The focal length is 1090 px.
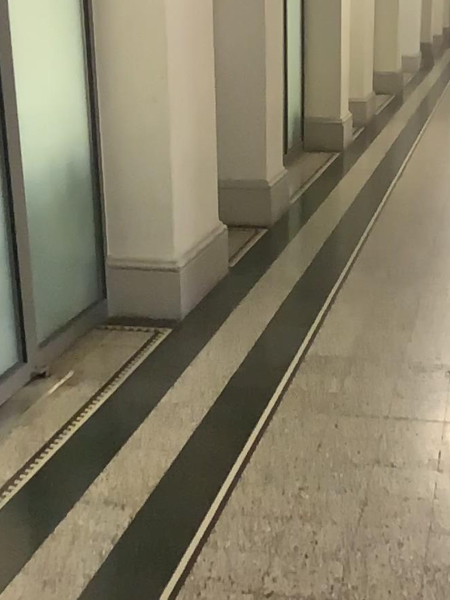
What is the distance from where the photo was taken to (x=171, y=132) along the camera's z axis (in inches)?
189

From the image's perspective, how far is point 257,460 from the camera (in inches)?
139

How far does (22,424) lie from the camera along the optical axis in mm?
3886

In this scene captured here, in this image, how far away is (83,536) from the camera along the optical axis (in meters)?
3.06

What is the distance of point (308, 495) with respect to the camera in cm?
327

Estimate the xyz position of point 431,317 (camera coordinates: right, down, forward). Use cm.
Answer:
(93, 8, 488)

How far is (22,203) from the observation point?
4181 mm

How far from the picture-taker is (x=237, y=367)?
4.34 m

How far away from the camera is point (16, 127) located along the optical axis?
4123 millimetres

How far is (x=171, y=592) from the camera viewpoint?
9.06ft

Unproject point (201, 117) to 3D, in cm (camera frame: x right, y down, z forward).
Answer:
(-11, -84, 502)
